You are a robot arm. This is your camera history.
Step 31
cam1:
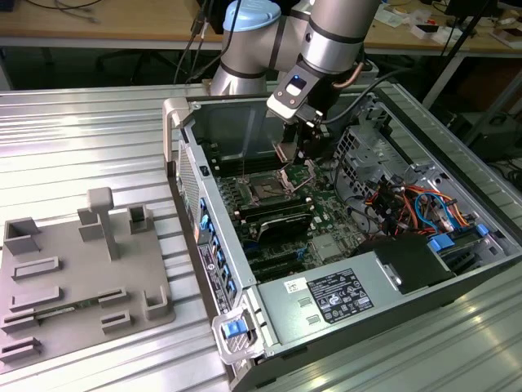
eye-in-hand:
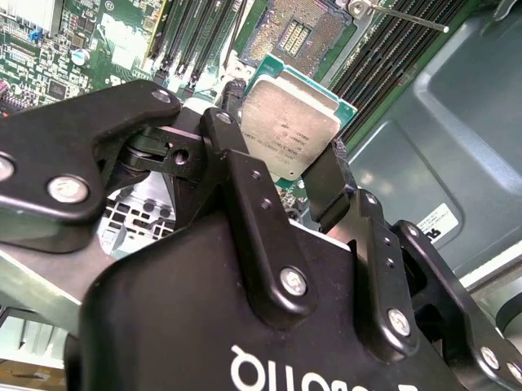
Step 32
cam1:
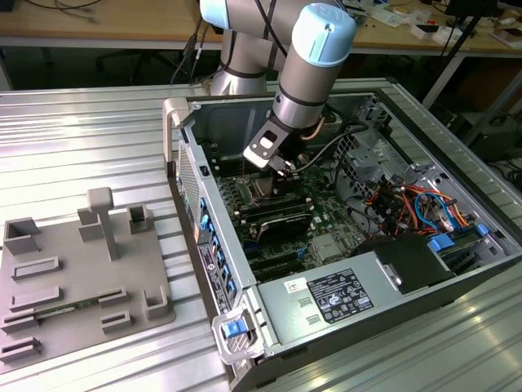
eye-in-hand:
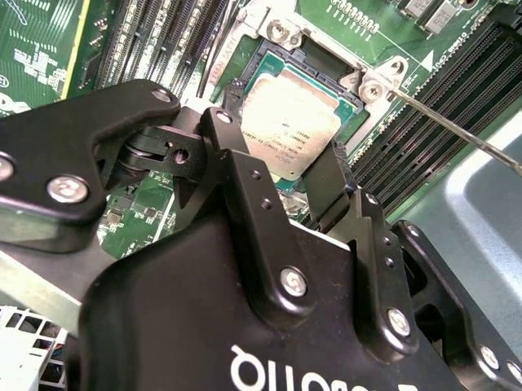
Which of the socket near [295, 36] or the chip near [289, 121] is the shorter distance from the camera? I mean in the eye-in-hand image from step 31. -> chip
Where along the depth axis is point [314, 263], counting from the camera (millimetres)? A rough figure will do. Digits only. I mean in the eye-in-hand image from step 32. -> 86
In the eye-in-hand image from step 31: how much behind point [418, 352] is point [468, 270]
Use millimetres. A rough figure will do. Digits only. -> 56
